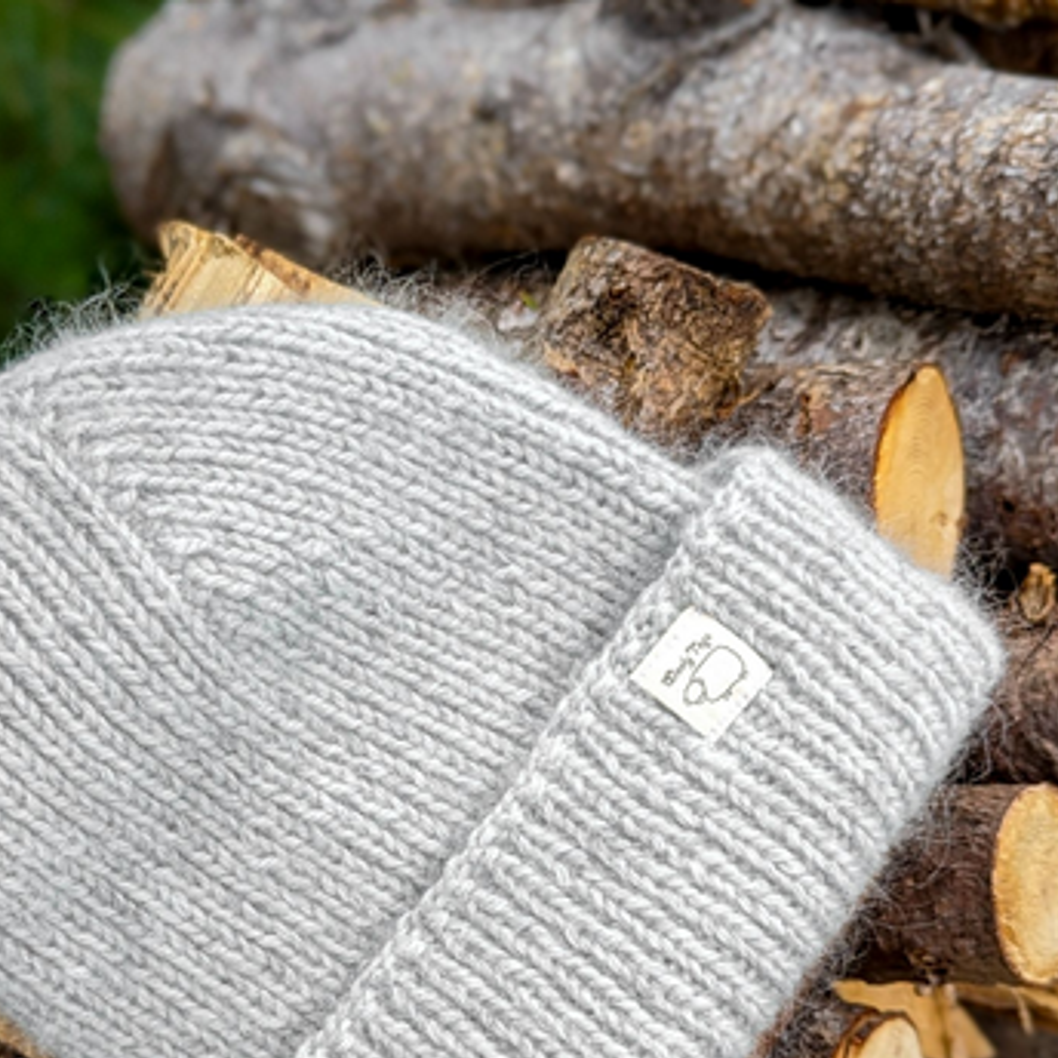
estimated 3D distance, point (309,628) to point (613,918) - 9.2 centimetres.
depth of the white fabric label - 54.1 centimetres.
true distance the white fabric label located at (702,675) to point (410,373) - 9.4 centimetres.
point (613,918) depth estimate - 54.1 centimetres.
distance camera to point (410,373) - 55.8 centimetres.
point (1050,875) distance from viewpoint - 56.5 centimetres.
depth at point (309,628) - 55.4 centimetres.
